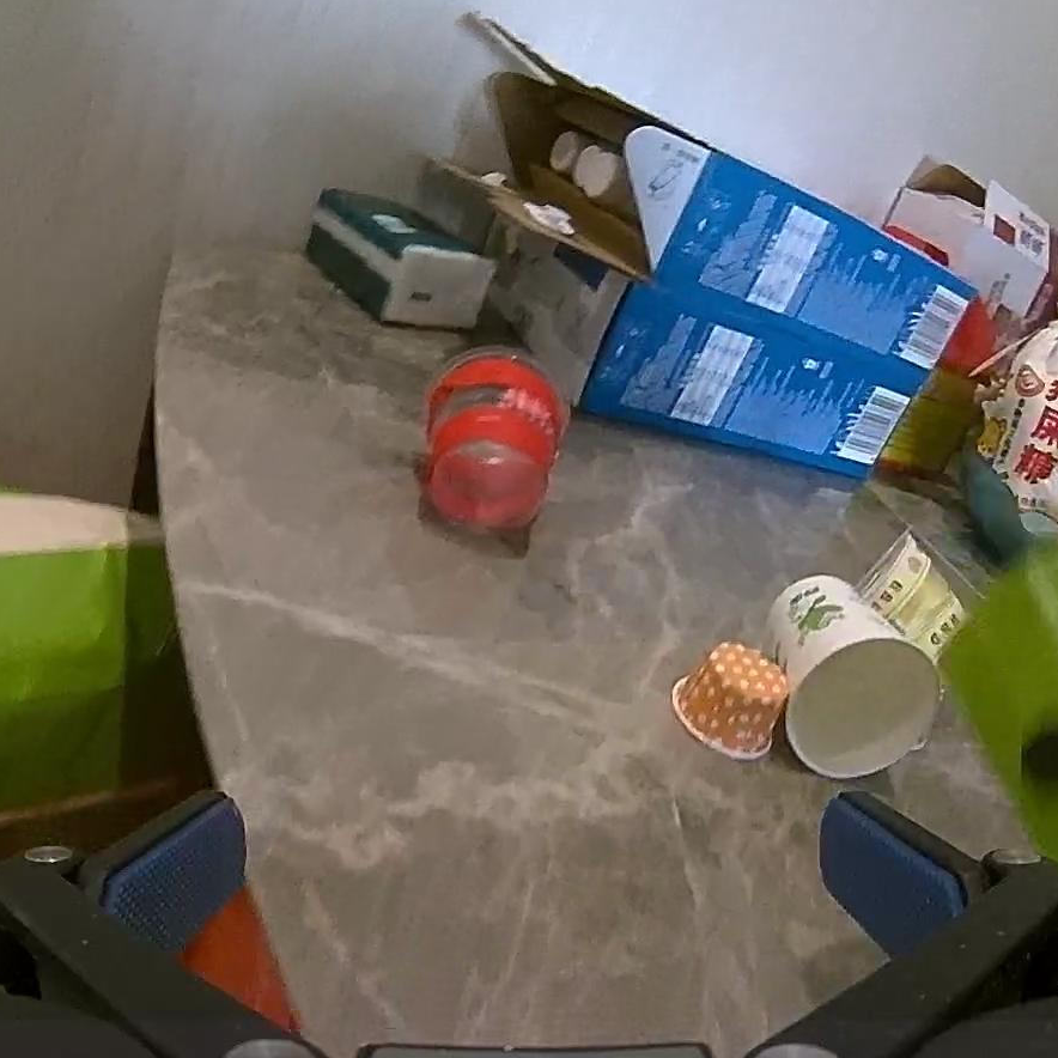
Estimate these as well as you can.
[request] Pulling the small orange dotted cup at (731, 699) toward the side edge of the photo it's farthest from: left or right?
[reply] Left
[request] Starting above the red jar, does the gripper need to move left in the image to reach the white paper cup at (855, 693)?
[reply] No
[request] If the red jar tows the white paper cup at (855, 693) behind it, which way is the pair heading in the image, right or left?
[reply] Left
[request] If you convert top-origin pixel y to y-up coordinates using y' = height - y, which has the smaller y', the red jar or the small orange dotted cup at (731, 699)?
[reply] The small orange dotted cup
